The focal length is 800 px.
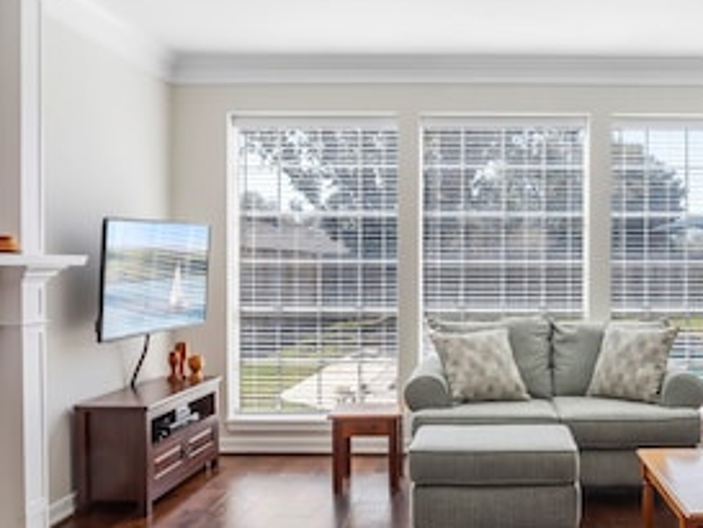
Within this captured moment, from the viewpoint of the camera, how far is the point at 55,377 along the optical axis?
456 cm

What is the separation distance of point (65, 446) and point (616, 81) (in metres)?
4.16

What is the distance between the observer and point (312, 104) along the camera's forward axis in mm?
5925

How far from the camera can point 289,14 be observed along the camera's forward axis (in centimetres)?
488

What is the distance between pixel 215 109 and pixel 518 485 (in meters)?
3.65

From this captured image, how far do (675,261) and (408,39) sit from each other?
2466 mm

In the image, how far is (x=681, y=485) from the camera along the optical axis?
3.14 m

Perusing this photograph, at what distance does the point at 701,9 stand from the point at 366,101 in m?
2.43

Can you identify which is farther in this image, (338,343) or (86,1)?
(338,343)

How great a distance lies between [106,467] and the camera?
470 cm

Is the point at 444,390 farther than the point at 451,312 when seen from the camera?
No

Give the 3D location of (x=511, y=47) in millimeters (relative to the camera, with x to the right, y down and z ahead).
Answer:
(1088, -1456, 5324)

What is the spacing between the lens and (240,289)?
614 cm

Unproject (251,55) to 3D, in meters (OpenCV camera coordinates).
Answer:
(-0.65, -1.46, 5.92)

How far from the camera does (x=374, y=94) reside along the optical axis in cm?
584

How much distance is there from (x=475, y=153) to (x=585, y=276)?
1.21m

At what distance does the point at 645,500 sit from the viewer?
3.67 m

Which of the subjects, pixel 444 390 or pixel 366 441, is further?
pixel 366 441

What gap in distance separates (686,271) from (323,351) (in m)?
2.74

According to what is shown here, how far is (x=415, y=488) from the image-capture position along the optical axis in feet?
12.2

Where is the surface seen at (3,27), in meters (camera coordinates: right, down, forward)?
(-1.50, -1.05, 4.00)
